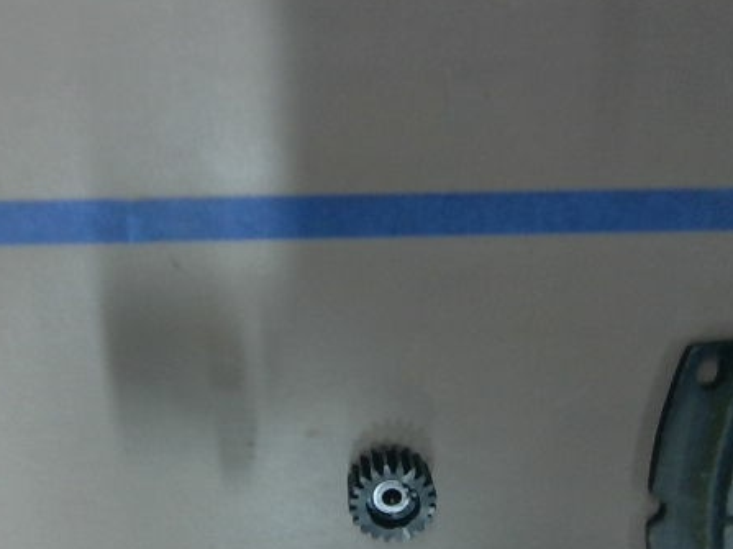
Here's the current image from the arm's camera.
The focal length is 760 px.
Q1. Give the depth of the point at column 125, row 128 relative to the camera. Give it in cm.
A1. about 17 cm

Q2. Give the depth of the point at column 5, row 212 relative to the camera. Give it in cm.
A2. about 18 cm

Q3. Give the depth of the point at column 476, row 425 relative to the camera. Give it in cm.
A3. about 20 cm

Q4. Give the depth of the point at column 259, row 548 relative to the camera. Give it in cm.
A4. about 20 cm

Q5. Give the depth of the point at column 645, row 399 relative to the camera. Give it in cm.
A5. about 20 cm

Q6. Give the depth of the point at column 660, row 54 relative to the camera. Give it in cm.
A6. about 17 cm

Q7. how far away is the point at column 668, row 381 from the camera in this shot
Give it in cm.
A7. about 20 cm

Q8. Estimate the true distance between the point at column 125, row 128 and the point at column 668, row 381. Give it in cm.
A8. about 15 cm

